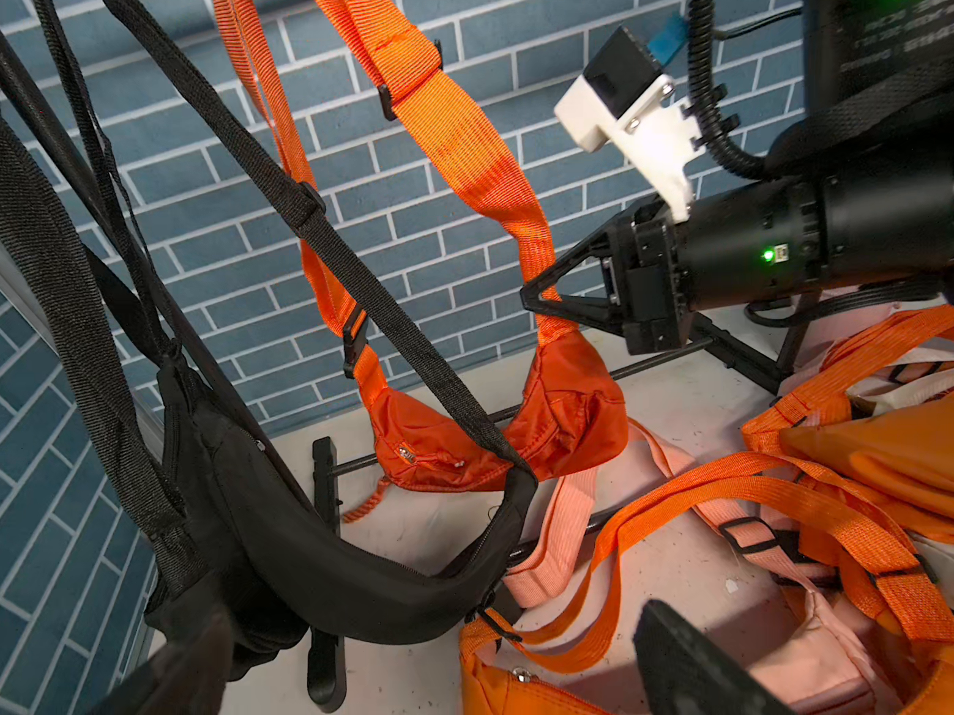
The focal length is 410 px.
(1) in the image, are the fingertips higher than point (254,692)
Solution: yes
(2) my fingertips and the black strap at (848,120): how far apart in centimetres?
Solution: 20.9
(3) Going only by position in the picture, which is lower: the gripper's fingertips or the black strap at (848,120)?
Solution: the gripper's fingertips
